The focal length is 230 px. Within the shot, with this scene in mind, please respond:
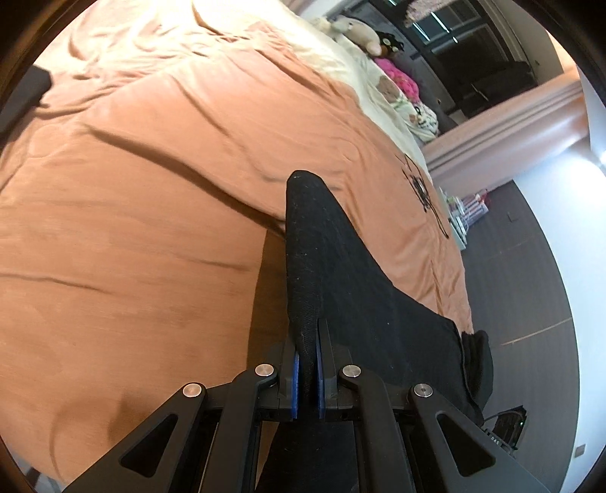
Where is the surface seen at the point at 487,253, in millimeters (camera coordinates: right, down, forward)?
(1363, -56, 1337)

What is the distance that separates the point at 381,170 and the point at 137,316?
56.2 cm

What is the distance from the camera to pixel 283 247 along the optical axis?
24.6cm

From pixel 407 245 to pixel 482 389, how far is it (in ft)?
1.73

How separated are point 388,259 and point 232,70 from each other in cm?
44.5

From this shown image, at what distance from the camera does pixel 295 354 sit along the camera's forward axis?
0.09 m

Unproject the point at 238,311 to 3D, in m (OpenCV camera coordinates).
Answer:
(-0.055, 0.043, 0.187)

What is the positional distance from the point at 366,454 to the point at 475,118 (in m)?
1.83

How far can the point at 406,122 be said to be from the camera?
1.25 m

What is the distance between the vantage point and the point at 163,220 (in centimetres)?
16.4

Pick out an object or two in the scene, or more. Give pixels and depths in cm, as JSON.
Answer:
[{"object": "rumpled orange-brown quilted bedspread", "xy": [151, 235], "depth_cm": 15.3}]

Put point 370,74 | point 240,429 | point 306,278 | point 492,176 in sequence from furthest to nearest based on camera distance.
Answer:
point 492,176, point 370,74, point 306,278, point 240,429

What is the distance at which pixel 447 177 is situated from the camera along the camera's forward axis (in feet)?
4.66

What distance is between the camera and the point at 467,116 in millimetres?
1438

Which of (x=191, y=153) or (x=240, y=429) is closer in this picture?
(x=240, y=429)

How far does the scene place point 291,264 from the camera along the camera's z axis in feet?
0.42

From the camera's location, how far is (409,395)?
6.4 centimetres

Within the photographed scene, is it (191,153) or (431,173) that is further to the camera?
(431,173)
